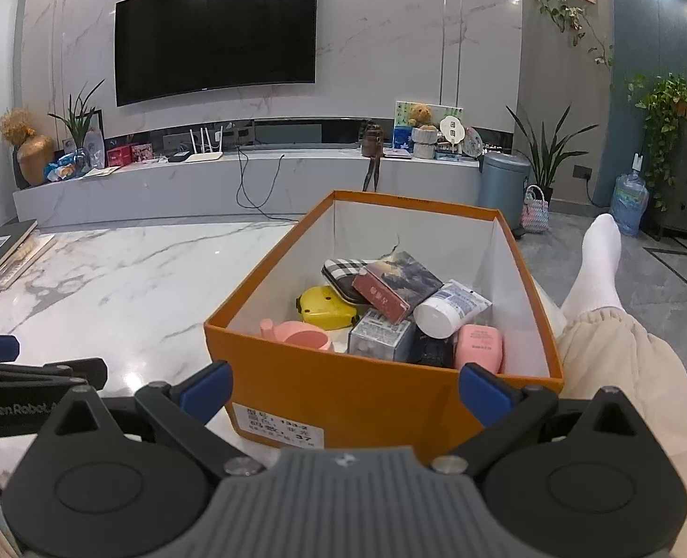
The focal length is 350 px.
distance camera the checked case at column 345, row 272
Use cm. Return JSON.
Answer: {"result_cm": 34.3}
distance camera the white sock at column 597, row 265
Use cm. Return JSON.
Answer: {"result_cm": 40.0}
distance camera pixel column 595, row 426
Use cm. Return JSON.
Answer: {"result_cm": 6.3}
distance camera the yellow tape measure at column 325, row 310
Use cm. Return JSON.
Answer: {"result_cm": 32.7}
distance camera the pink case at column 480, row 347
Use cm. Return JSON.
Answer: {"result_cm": 27.7}
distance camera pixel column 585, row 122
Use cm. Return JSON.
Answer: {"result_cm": 177.3}
